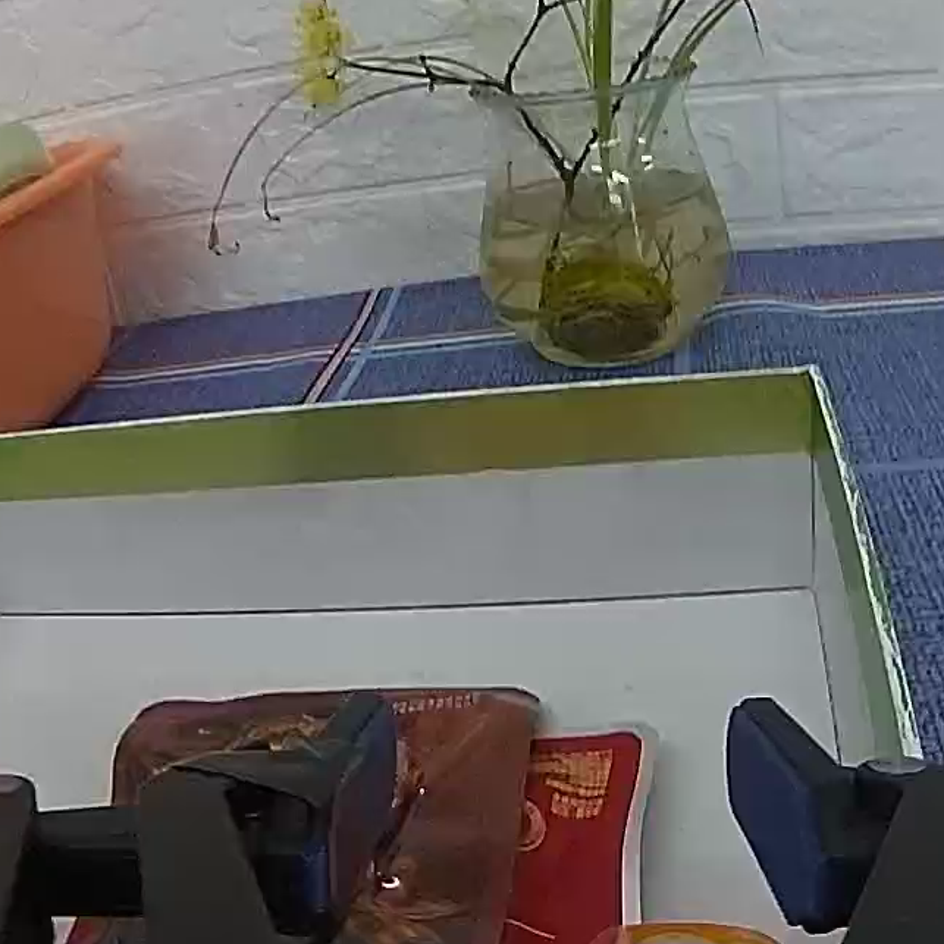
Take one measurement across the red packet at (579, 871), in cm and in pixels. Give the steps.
True size ≈ 2.3 cm
Opposite edges: (517, 861), (629, 879)
Apparent size = sqrt((629 - 517)^2 + (879 - 861)^2) = 113 px
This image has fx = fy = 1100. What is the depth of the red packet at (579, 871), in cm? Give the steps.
Distance = focal length * true size / apparent size = 1100 * 2.3 / 113 = 22.4 cm
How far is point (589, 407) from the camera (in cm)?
27.6
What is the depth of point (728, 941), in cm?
18.3
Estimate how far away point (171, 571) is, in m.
0.314
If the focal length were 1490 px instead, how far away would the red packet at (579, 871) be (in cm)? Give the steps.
Distance = focal length * true size / apparent size = 1490 * 2.3 / 113 = 30.3 cm
